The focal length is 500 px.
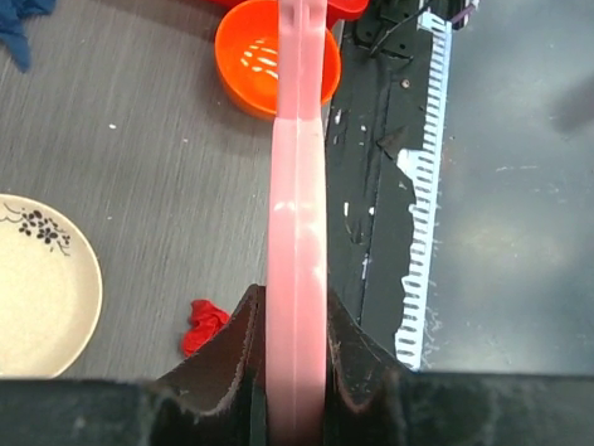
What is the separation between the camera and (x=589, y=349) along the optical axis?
1.725ft

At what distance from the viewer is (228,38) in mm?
428

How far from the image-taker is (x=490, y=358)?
48.6 cm

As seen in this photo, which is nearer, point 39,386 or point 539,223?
point 39,386

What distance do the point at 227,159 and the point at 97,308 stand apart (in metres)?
0.169

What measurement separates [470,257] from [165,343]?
0.310m

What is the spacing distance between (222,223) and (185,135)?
0.086 metres

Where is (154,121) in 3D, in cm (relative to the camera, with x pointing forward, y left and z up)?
(43.8, 12.6, 8.9)

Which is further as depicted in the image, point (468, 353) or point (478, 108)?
point (478, 108)

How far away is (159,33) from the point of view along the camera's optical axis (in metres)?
0.458

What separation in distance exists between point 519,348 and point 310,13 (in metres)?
0.499

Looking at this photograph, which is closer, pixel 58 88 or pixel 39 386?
pixel 39 386

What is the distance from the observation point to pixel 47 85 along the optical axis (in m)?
0.417

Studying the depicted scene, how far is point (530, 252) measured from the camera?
53.0cm

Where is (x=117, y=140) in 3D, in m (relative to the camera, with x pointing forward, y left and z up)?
(0.425, 0.153, 0.070)

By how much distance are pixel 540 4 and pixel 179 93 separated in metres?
0.476

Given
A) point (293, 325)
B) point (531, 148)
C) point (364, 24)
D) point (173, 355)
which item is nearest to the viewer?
point (293, 325)

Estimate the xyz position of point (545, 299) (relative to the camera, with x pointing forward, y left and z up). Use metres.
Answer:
(0.523, -0.267, -0.082)

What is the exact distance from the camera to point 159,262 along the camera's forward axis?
41.2cm

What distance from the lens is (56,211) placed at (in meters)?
0.397

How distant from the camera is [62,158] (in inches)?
16.04

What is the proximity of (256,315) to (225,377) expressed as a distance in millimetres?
35

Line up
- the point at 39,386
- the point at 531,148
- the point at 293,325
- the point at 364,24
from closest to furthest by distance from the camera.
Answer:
the point at 39,386, the point at 293,325, the point at 364,24, the point at 531,148
